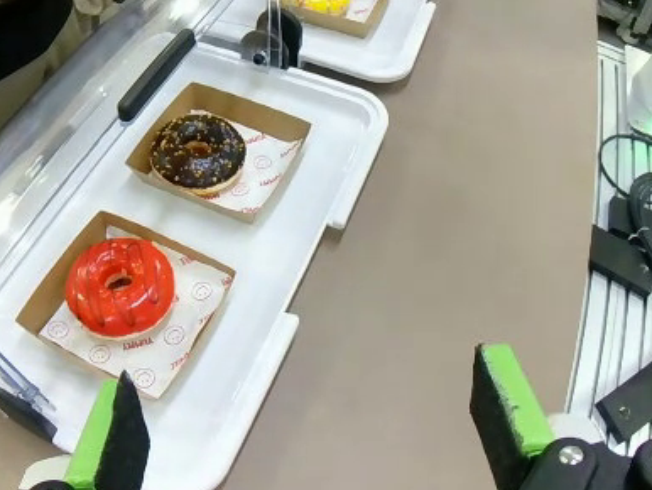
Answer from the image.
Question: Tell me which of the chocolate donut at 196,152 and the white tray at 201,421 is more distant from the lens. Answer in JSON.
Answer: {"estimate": "chocolate donut"}

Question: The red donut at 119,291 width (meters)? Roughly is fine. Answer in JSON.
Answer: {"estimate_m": 0.09}

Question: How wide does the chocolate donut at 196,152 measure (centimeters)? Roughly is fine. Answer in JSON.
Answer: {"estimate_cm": 9}

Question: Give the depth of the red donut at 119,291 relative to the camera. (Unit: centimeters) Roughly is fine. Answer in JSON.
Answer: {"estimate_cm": 49}

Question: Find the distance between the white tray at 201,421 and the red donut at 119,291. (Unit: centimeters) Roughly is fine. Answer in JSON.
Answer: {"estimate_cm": 12}

